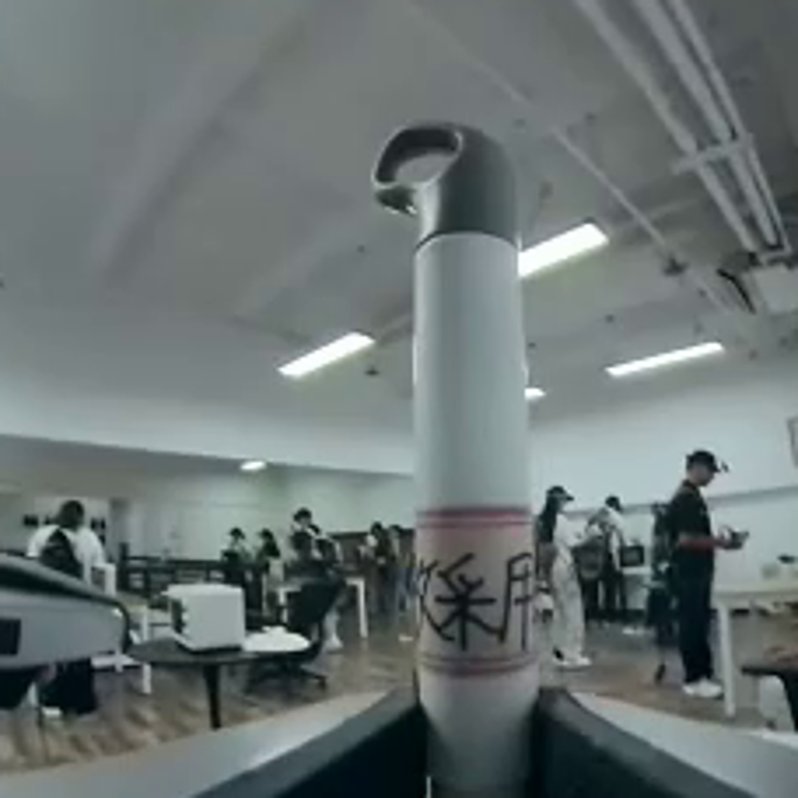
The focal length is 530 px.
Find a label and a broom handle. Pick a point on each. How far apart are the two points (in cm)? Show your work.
Label: at (474, 600), depth ≈ 9.5 cm
Broom handle: at (474, 351), depth ≈ 9.6 cm
Gap across the image ≈ 4.6 cm
Depth gap = 9.6 − 9.5 = 0.1 cm
Distance = √(gap across the image² + depth gap²) = √(4.6² + 0.1²) = 4.6 cm
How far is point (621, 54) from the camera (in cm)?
159.2
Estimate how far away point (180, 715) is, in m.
3.213
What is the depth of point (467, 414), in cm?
9.5
